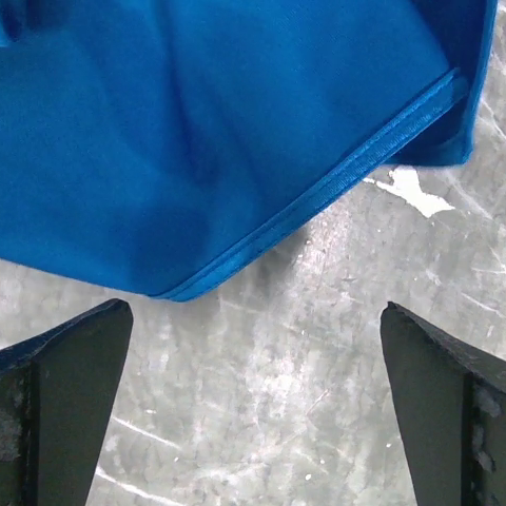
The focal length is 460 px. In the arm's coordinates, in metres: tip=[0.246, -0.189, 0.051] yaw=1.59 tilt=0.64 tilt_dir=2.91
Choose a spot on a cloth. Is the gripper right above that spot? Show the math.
Cloth: pixel (113, 152)
Going straight down, the gripper lands at: (239, 270)
Offset right in the picture ≈ -0.045 m
Offset up in the picture ≈ 0.049 m
Picture right, in the arm's axes = (cos(yaw), sin(yaw)) = (cos(1.59), sin(1.59)) = (-0.019, 1.000)
Picture up, in the arm's axes = (-sin(yaw), cos(yaw)) = (-1.000, -0.019)
Move = offset right * picture right + offset up * picture up = -0.045 * (-0.019, 1.000) + 0.049 * (-1.000, -0.019) = (-0.048, -0.046) m
New position = tip + move = (0.246, -0.189) + (-0.048, -0.046) = (0.198, -0.235) m
Length of the move = sqrt((-0.048)^2 + (-0.046)^2) = 0.066 m
Lined up (within 0.02 m)? 0.066 >= 0.02, so no
